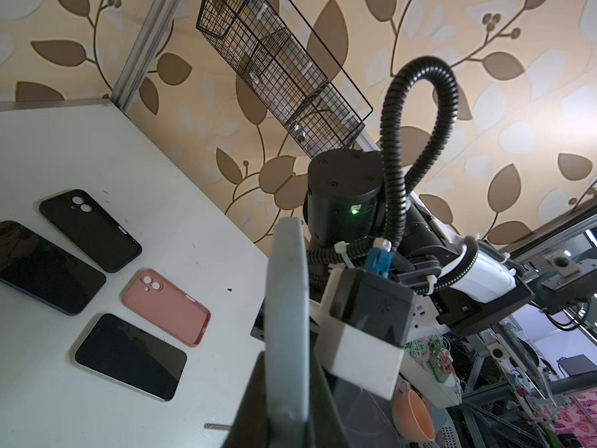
Operator: Let me know the depth of the surface at 384,86.
[A] 115.2 centimeters [B] 29.9 centimeters [C] 58.7 centimeters
Robot: C
Operator: Range to the surface at 463,26?
[A] 81.7 centimeters [B] 126.8 centimeters [C] 196.9 centimeters [D] 52.6 centimeters
Robot: D
Operator: Find out if the surface at 67,159 is farther than 24 centimeters from the camera
[A] Yes [B] No
Robot: A
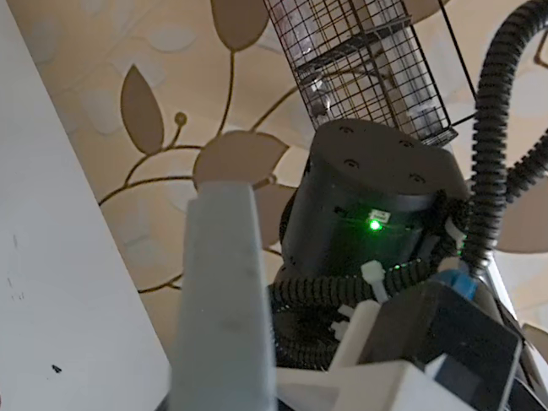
Operator: Let me know the depth of the surface at 355,251.
[A] 26.5 centimeters [B] 48.5 centimeters
Robot: A
Operator: Range to the surface at 545,104?
[A] 33.1 centimeters [B] 8.6 centimeters [C] 16.9 centimeters [D] 64.8 centimeters
Robot: D
Operator: Find out if the surface at 485,378 is farther than 10 centimeters from the camera
[A] Yes [B] No
Robot: A
